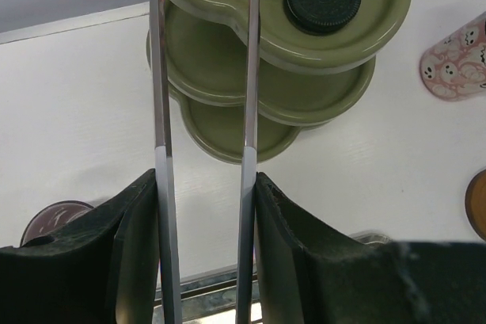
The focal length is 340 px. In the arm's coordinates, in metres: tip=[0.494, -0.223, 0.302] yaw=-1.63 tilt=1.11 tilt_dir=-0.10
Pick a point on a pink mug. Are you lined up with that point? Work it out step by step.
Pink mug: pixel (468, 70)
Spot straight below the gripper: (202, 200)
Error right in the picture: about 0.314 m
Error up in the picture: about 0.150 m
Picture right, in the arm's axes = (cos(yaw), sin(yaw)) = (cos(-1.63), sin(-1.63)) = (-0.059, -0.998)
Picture up, in the arm's axes = (-sin(yaw), cos(yaw)) = (0.998, -0.059)
Move = error right * picture right + error up * picture up = 0.314 * (-0.059, -0.998) + 0.150 * (0.998, -0.059) = (0.131, -0.322) m
Goal = tip + move = (0.494, -0.223) + (0.131, -0.322) = (0.625, -0.545) m
Distance to move = sqrt(0.131^2 + (-0.322)^2) = 0.348 m
Lined up (within 0.02 m)? 0.348 >= 0.02, so no
